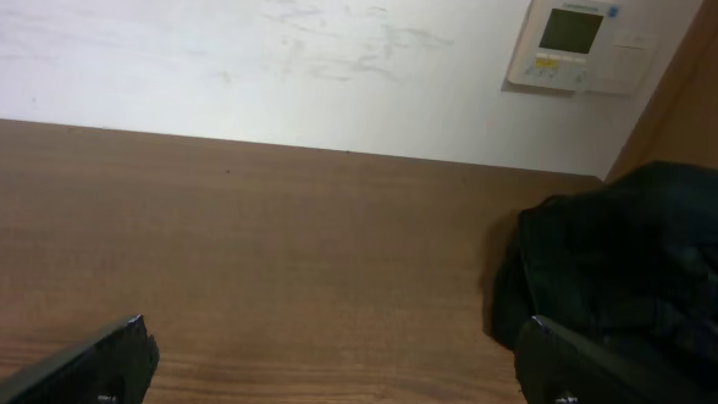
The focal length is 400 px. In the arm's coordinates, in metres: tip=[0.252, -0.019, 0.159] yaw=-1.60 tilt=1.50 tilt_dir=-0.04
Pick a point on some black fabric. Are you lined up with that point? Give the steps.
Black fabric: at (614, 267)
Spot straight below the gripper: below the image
Error right in the image ~ 0.237 m
Error up in the image ~ 0.179 m
Image right, in the arm's axes = (cos(yaw), sin(yaw)) = (cos(-1.60), sin(-1.60)) = (-0.029, -1.000)
Image up, in the arm's axes = (-sin(yaw), cos(yaw)) = (1.000, -0.029)
Move = error right * image right + error up * image up = 0.237 * (-0.029, -1.000) + 0.179 * (1.000, -0.029) = (0.172, -0.242) m
New position = tip + move = (0.252, -0.019) + (0.172, -0.242) = (0.424, -0.261) m
Length of the move = sqrt(0.172**2 + (-0.242)**2) = 0.297 m
Lined up (within 0.02 m)? 0.297 >= 0.02, so no
